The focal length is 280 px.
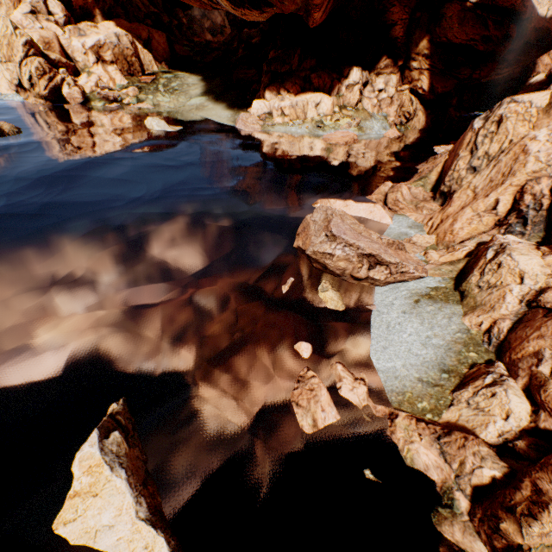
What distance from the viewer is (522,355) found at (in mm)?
7344

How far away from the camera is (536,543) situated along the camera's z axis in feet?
14.9

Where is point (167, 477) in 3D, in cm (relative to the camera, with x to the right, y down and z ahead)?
(-240, 446, 611)

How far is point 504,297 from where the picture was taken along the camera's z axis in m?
8.62

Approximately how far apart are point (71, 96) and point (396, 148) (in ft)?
136

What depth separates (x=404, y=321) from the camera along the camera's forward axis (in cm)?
988

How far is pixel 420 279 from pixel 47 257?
15.8 m

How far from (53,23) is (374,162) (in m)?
49.0

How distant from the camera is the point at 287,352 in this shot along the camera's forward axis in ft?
29.0

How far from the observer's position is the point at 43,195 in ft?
53.0

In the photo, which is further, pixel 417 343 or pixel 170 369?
pixel 417 343

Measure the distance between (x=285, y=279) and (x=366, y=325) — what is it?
3676mm

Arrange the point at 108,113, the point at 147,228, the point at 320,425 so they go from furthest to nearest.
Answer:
the point at 108,113 > the point at 147,228 > the point at 320,425

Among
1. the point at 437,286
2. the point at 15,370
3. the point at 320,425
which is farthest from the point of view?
the point at 437,286

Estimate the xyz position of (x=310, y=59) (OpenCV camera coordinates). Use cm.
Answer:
(446, -2828, 3612)

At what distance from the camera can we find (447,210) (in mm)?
14617

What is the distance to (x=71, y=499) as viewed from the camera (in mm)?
5430

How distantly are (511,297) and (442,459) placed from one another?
17.6 ft

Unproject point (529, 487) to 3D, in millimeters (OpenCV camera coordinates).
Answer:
(4647, 3887, 5066)

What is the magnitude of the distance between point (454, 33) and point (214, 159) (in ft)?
116

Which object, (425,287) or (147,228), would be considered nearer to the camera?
(425,287)

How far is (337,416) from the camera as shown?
7379 millimetres

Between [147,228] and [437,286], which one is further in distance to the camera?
[147,228]
